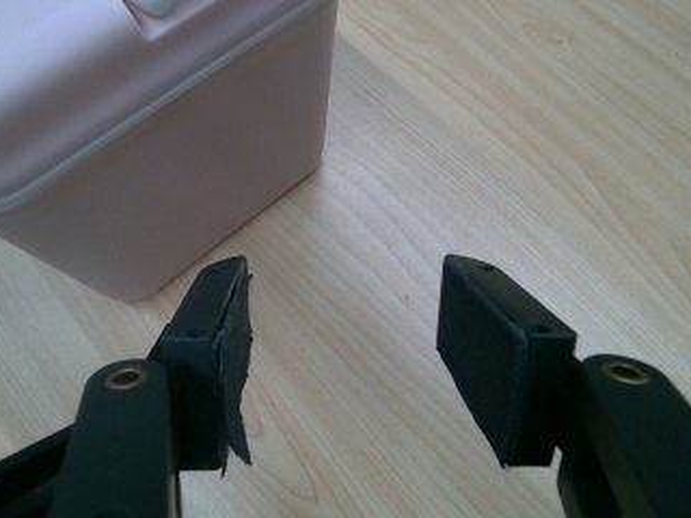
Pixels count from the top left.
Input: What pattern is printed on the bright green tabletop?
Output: It's light wood grain, not green.
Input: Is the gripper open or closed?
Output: It is open.
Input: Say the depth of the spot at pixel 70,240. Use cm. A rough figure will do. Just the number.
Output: 16
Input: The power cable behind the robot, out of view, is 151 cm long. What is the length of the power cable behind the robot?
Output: 151 cm
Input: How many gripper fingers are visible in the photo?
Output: There are two gripper fingers.
